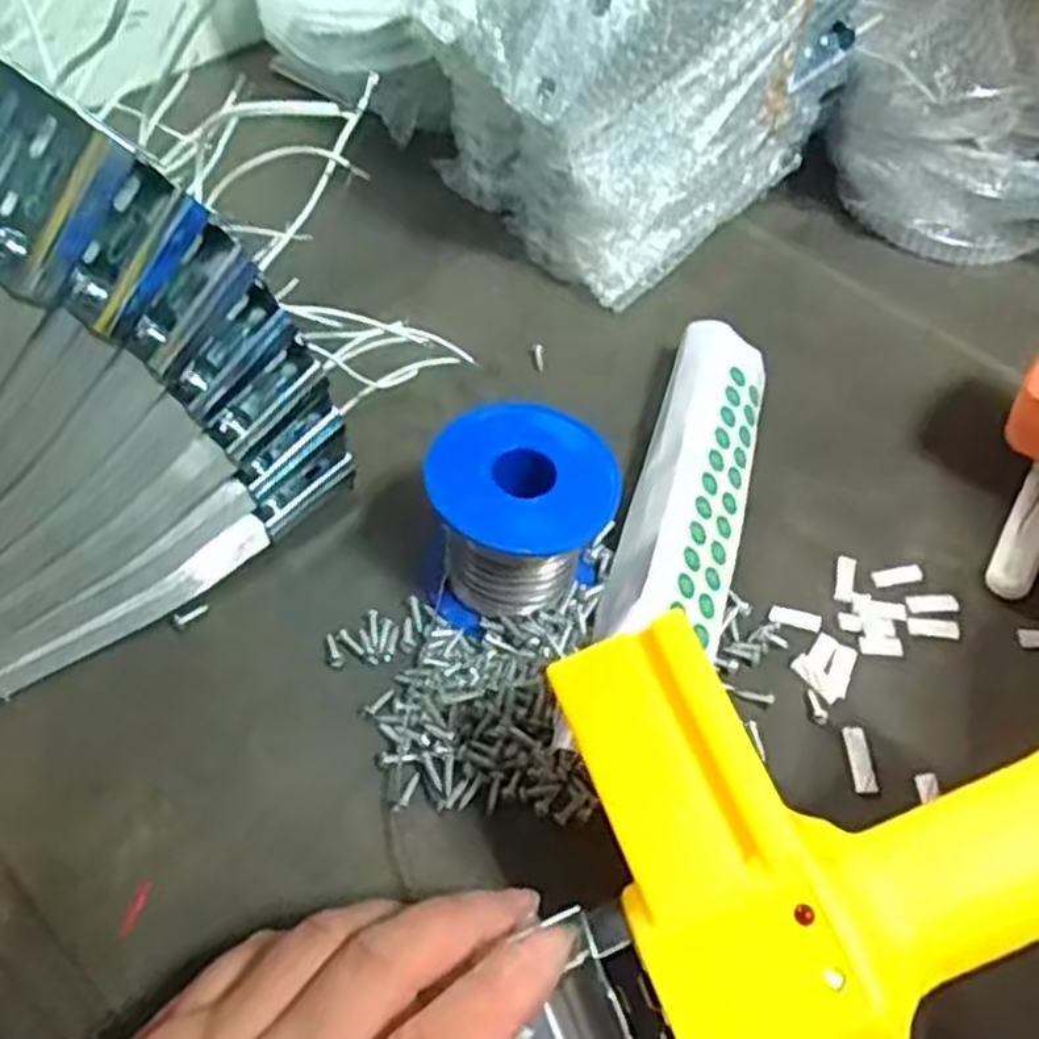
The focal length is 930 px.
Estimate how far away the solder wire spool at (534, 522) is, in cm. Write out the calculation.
Edge pixels: (519, 402), (519, 616)
True size ≈ 7.7 cm
Apparent size = 616 - 402 = 214 px
Depth = focal length × true size / apparent size = 930 × 7.7 / 214 = 33.5 cm
